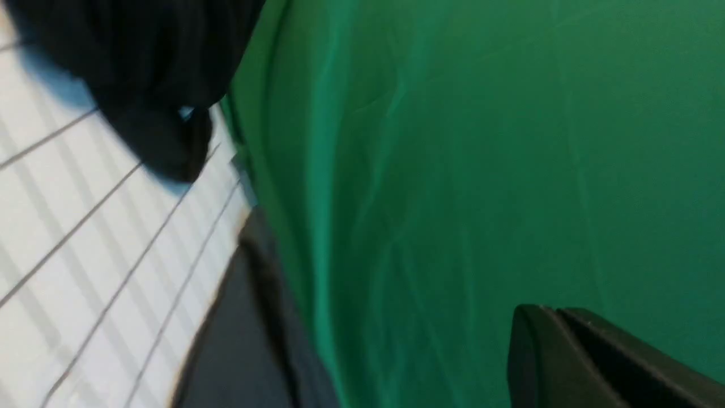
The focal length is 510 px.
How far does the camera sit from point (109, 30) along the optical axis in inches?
10.97

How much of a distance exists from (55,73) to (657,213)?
671mm

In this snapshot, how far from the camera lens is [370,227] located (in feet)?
2.160

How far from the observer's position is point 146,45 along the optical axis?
0.297 meters

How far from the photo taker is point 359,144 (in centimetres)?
61.0

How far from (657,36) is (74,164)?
0.585 metres

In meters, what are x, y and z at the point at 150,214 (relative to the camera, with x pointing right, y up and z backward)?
(-0.157, -0.003, -0.376)

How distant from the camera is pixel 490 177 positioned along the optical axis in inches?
25.35

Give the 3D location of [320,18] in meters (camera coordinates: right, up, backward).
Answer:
(-0.046, 0.196, -0.523)

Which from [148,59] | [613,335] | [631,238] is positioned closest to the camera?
[613,335]

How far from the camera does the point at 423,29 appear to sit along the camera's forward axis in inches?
22.15

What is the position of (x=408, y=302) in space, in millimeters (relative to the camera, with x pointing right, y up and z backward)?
(60, -129, -716)

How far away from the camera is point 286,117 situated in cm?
56.7

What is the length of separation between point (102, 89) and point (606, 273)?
63.8 centimetres

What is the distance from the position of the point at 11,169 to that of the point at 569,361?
0.274 m

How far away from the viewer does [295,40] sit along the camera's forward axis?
53.0 centimetres

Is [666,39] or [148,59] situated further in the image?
[666,39]

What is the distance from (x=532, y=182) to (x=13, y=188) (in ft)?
1.824

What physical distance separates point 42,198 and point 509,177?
51.5cm

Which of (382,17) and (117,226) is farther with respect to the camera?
(382,17)

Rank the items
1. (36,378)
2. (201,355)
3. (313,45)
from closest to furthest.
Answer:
(36,378)
(201,355)
(313,45)

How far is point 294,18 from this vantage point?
0.520 metres

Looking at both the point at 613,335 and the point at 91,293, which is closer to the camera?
the point at 613,335
